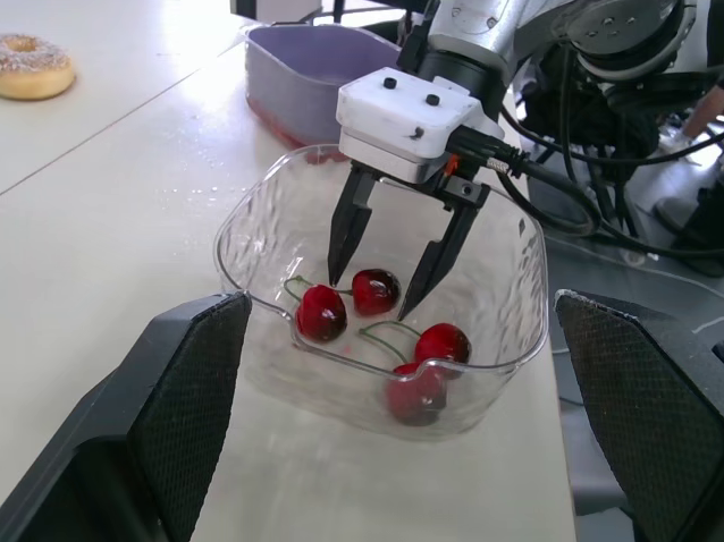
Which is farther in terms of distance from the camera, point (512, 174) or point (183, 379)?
point (512, 174)

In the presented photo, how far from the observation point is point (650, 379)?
0.069 meters

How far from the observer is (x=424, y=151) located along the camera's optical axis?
166 mm

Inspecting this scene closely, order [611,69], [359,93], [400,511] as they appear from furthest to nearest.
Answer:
[611,69]
[400,511]
[359,93]

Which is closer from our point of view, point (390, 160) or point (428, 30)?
point (390, 160)

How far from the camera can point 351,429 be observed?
0.730ft

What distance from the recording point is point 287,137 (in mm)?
411

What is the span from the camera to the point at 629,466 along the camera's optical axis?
0.074 m

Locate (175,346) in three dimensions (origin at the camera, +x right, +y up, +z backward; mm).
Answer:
(-29, -12, -68)

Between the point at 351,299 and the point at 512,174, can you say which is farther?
the point at 351,299

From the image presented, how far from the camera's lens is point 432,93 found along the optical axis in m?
0.177

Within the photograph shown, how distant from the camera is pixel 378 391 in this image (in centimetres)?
20.3

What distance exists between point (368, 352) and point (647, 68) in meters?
0.235

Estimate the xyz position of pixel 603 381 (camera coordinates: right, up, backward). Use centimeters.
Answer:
(4.5, -2.1, -8.3)

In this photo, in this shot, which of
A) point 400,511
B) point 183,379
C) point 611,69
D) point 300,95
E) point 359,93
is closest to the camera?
point 183,379

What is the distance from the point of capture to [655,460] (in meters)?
0.068

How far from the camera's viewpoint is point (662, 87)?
26.7cm

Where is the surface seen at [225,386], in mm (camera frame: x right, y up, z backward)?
(-26, -22, -84)

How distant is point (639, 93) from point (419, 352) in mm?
212

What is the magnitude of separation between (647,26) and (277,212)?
243 millimetres

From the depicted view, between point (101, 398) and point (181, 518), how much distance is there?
23mm

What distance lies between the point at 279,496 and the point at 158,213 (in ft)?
0.712
